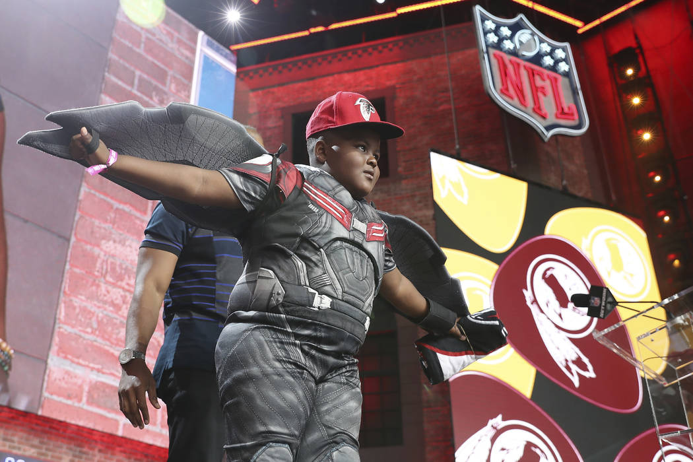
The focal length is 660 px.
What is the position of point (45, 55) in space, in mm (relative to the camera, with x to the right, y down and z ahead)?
(-2136, -1242, 4648)

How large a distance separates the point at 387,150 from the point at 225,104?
4.65 meters

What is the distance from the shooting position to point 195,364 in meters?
1.92

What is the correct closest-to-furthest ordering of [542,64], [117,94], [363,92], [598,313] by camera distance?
[598,313]
[117,94]
[542,64]
[363,92]

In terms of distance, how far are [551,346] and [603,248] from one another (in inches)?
57.2

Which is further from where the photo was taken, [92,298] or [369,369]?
[369,369]

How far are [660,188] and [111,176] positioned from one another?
8665 mm

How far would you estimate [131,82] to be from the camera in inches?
198

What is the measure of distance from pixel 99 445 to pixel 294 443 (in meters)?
3.94

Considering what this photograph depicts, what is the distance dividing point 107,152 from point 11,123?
11.9ft

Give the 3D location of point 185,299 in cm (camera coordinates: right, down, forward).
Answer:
(-50, 22, 205)

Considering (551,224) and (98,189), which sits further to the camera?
(551,224)

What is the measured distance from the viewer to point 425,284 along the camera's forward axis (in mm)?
2029

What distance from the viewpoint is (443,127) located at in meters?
9.26

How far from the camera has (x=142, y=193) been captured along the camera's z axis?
1.47m

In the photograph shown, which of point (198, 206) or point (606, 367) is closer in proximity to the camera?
point (198, 206)

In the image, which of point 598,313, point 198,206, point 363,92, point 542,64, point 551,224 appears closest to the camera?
point 198,206

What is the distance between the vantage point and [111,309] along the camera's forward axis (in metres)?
4.62

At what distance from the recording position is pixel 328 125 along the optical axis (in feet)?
5.71

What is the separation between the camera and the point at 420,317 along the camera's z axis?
1906 mm

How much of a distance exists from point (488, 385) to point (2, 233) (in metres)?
3.64

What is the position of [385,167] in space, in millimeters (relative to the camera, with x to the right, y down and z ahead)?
(577, -952, 9805)

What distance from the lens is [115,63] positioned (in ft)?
16.5
